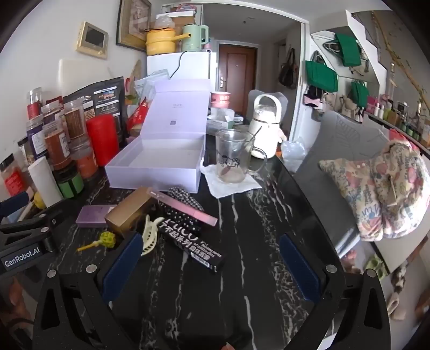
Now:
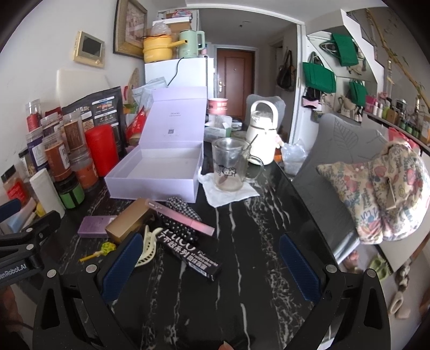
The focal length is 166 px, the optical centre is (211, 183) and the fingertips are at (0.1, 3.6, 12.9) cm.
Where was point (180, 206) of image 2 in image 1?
[182, 196]
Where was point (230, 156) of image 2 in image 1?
[232, 148]
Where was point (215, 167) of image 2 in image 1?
[218, 158]
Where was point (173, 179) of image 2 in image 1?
[175, 169]
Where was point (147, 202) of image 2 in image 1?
[149, 190]
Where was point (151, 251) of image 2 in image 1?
[152, 241]
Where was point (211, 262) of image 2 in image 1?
[214, 252]
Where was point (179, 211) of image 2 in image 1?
[181, 201]
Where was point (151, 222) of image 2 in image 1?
[152, 211]
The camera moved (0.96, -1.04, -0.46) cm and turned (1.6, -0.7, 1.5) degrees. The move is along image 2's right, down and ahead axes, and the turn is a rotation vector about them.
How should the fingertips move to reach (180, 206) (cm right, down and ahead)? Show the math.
Match in image 1: (182, 196)
Lens distortion: small
Without the rotation = (182, 196) rotated by (-1.6, 0.7, -1.5) degrees = (184, 201)
Disparity in y = 201 − 206 = -5 px, too small to triangulate
Depth by eye ≈ 30.8 cm
Right of the camera ≈ -5.9 cm
Down from the camera ≈ 4.3 cm
Offset = (right, down, depth) − fingertips = (-5.9, 4.3, 30.8) − (0.1, 3.6, 12.9) = (-6.0, 0.7, 17.9) cm
Would closing now pinch that exact spot? no
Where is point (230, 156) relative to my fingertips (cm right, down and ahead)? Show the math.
Match in image 1: (232, 148)
Lens distortion: small
Without the rotation = (232, 148) rotated by (-1.6, 0.7, -1.5) degrees = (233, 152)
Disparity in y = 152 − 156 = -4 px, too small to triangulate
Depth by eye ≈ 32.7 cm
Right of the camera ≈ 3.8 cm
Down from the camera ≈ -5.5 cm
Offset = (right, down, depth) − fingertips = (3.8, -5.5, 32.7) − (0.1, 3.6, 12.9) = (3.7, -9.1, 19.8) cm
Would closing now pinch that exact spot? no
